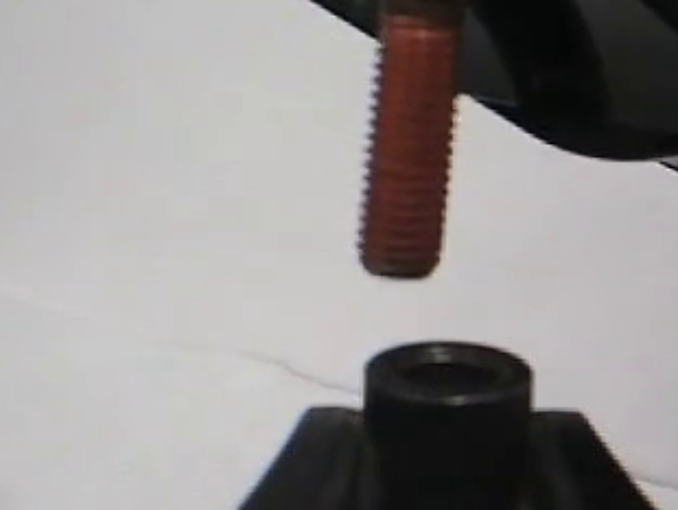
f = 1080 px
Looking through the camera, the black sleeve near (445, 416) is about 4.0 inches away.
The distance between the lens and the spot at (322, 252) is 28.6 inches.
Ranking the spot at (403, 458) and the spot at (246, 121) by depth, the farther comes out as the spot at (246, 121).
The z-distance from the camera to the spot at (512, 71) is 6.5 inches.
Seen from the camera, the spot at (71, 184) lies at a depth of 30.0 inches.
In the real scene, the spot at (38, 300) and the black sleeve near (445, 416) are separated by 29.4 inches, point to point.
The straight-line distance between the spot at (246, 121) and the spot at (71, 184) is 5.6 inches.
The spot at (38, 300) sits 32.0 inches from the camera.
